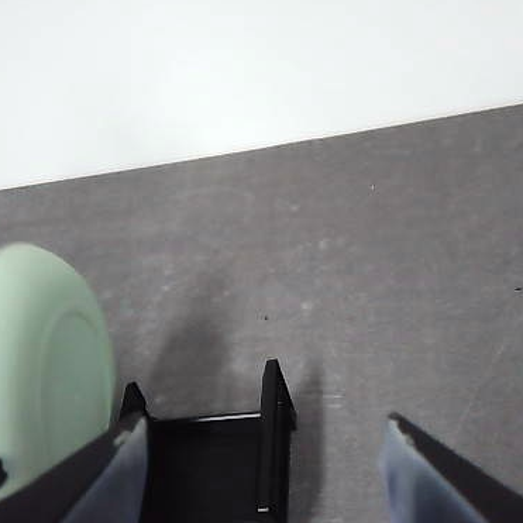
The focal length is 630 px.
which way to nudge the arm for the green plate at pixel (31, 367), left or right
Left.
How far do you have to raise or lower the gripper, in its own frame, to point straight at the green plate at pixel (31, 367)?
8.1 centimeters down.
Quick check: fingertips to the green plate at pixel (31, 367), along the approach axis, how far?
19.1 centimeters.
